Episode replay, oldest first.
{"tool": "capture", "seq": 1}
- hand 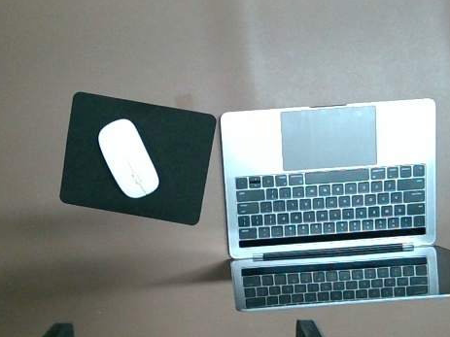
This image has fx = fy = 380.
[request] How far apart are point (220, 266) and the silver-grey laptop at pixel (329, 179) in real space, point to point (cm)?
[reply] 20.3
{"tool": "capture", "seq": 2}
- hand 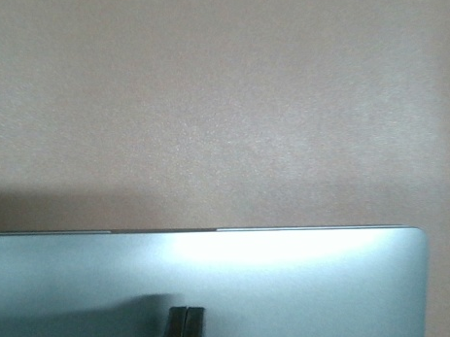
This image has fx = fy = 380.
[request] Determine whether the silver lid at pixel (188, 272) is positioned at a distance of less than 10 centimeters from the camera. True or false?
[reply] False
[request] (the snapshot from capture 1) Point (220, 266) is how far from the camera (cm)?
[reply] 54.8
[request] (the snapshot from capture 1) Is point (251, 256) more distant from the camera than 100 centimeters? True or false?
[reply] False
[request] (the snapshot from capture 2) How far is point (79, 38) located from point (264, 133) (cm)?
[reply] 10.7
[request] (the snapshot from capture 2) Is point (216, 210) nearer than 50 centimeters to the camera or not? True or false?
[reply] True
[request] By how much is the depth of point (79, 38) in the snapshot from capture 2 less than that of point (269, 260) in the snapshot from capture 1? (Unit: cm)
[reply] 33.9
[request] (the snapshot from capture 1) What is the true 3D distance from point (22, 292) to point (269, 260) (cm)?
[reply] 36.9
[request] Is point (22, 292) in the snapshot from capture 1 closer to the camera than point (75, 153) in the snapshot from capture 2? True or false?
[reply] False
